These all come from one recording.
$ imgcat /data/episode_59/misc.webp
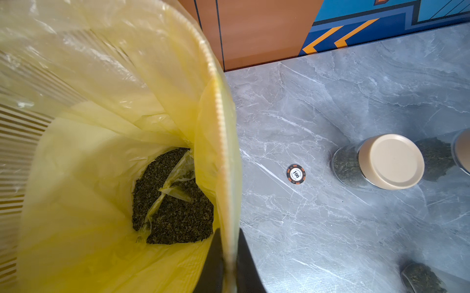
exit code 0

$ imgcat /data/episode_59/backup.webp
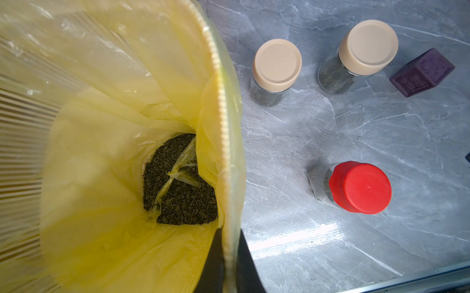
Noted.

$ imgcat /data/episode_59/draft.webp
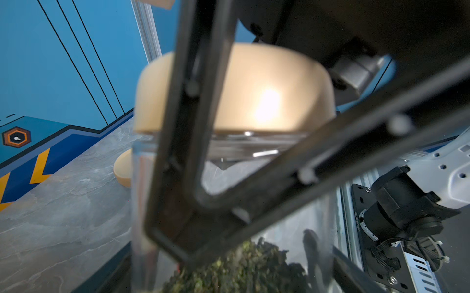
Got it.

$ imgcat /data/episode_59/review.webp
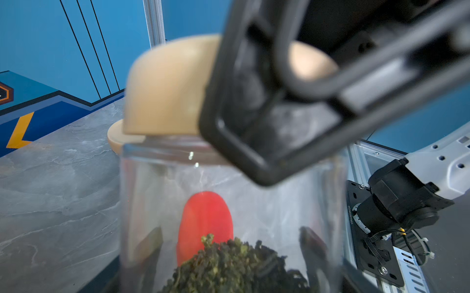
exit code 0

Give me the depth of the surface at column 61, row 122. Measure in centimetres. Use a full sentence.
The distance between the camera and the surface at column 61, row 122 comes out to 44.8 cm.
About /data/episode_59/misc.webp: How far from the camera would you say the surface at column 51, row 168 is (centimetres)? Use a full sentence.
Measured from the camera, the surface at column 51, row 168 is 19.6 cm away.
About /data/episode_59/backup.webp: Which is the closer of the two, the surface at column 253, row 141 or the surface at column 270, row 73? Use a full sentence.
Measured from the camera, the closer of the surface at column 253, row 141 and the surface at column 270, row 73 is the surface at column 270, row 73.
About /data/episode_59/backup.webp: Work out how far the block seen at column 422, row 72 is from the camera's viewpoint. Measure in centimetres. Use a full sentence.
The block seen at column 422, row 72 appears at a camera distance of 32.0 cm.
